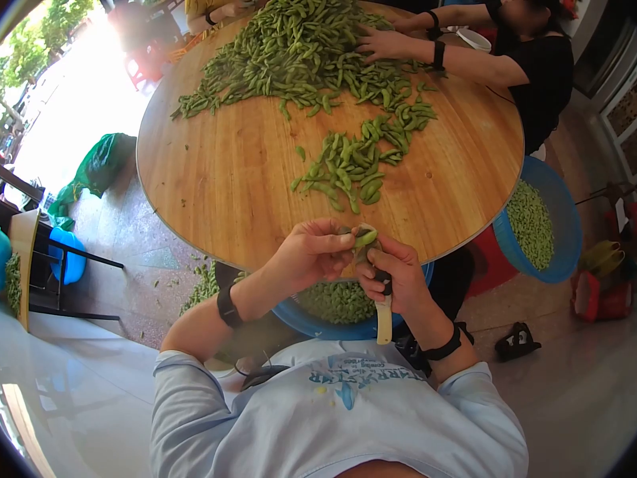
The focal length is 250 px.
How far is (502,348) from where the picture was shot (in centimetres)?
86.7

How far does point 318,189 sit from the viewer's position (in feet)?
1.388

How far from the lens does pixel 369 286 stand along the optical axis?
30.5cm

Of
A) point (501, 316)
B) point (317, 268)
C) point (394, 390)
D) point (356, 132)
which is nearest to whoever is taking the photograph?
point (394, 390)

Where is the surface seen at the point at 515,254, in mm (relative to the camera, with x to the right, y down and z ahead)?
(522, 45, 495)

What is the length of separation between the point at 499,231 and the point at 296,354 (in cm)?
62.4

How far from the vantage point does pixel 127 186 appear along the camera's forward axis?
139.0 centimetres

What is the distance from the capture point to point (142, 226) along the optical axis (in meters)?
1.289

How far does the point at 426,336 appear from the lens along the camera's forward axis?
319 mm

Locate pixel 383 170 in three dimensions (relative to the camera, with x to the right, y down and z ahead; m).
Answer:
(0.119, -0.126, 0.426)

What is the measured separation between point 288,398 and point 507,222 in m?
0.629

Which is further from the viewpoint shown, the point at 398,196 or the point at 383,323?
the point at 398,196

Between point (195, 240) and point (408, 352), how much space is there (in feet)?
1.414

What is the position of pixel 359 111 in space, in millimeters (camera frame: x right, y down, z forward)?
(88, -272, 470)

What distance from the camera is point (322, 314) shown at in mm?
586

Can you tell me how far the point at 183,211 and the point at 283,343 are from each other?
1.158 ft

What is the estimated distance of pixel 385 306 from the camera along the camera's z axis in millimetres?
321

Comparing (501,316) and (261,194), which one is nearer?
(261,194)

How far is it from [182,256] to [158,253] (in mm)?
204

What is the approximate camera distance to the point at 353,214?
411mm

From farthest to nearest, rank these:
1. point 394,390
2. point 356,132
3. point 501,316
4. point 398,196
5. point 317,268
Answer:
point 501,316
point 356,132
point 398,196
point 317,268
point 394,390

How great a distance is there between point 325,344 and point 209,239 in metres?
0.290

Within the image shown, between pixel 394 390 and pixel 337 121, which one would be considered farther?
pixel 337 121
